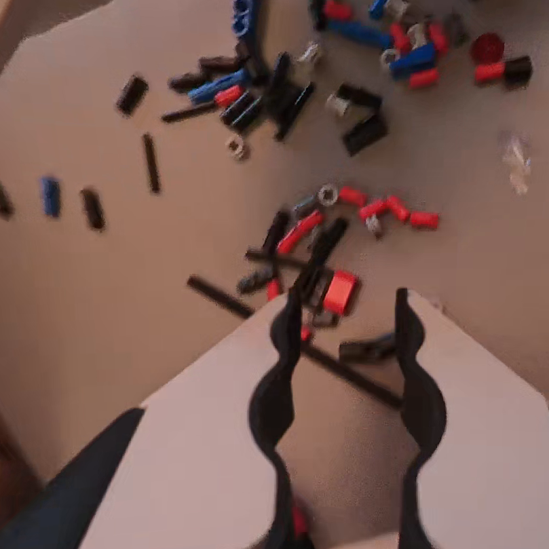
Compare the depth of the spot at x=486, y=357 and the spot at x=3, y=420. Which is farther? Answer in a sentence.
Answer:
Looking at the spot at x=486, y=357 and the spot at x=3, y=420, the one further back is the spot at x=3, y=420.
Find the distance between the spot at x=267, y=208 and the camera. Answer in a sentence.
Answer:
The spot at x=267, y=208 sits 0.219 meters from the camera.
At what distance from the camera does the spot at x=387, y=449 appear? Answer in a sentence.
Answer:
The camera sees the spot at x=387, y=449 at a depth of 0.187 meters.
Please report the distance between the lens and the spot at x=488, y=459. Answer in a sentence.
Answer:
The spot at x=488, y=459 sits 0.076 meters from the camera.
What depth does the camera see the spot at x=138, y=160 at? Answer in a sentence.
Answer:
Along the camera's viewing axis, the spot at x=138, y=160 is 0.242 meters out.
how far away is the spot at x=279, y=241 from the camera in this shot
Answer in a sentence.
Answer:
The distance between the lens and the spot at x=279, y=241 is 0.212 meters.
